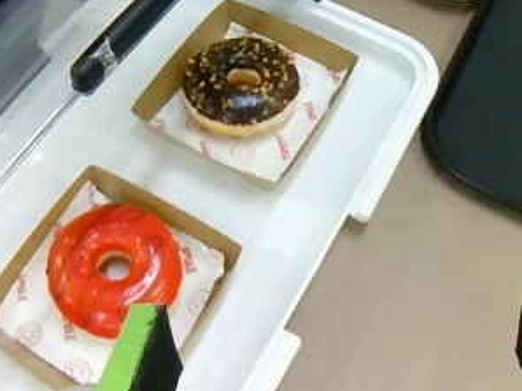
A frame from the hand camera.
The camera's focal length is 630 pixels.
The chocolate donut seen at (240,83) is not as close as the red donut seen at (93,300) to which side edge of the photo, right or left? left
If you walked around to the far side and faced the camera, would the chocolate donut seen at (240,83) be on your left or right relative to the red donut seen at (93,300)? left
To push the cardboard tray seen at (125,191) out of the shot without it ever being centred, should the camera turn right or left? right
